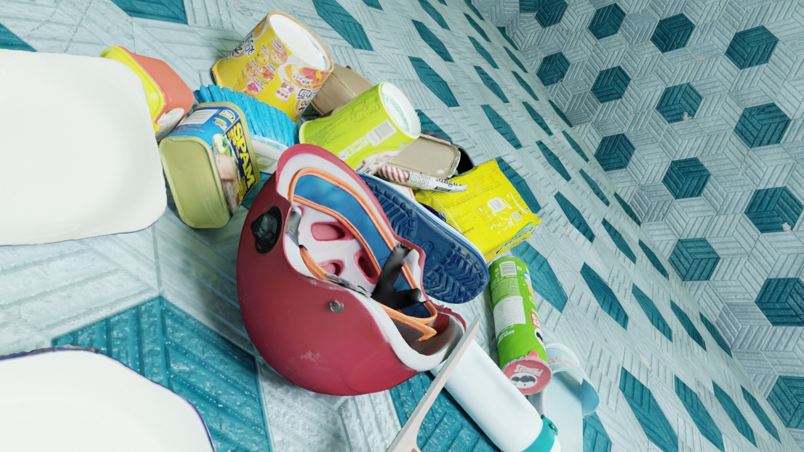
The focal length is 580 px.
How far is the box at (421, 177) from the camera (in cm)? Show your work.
Edge pixels: (376, 170), (467, 188)
Physical span parallel to the image plane ≈ 13.3 cm
Span in pixels = √((467 − 376)² + (188 − 170)²) = 93 px
Depth = focal length × physical span ÷ span in pixels = 580 × 13.3 ÷ 93 = 82.9 cm
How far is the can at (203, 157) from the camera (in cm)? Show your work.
Edge pixels: (209, 102), (209, 228)
Physical span parallel to the image plane ≈ 12.4 cm
Span in pixels = 228 − 102 = 126 px
Depth = focal length × physical span ÷ span in pixels = 580 × 12.4 ÷ 126 = 57.1 cm
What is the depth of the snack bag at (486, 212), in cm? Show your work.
Edge pixels: (454, 176), (509, 249)
Physical span parallel to the image plane ≈ 15.0 cm
Span in pixels = √((509 − 454)² + (249 − 176)²) = 91 px
Depth = focal length × physical span ÷ span in pixels = 580 × 15.0 ÷ 91 = 95.6 cm
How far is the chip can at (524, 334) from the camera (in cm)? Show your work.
Edge pixels: (500, 258), (530, 394)
Physical span parallel to the image plane ≈ 21.3 cm
Span in pixels = √((530 − 500)² + (394 − 258)²) = 139 px
Depth = focal length × physical span ÷ span in pixels = 580 × 21.3 ÷ 139 = 88.9 cm
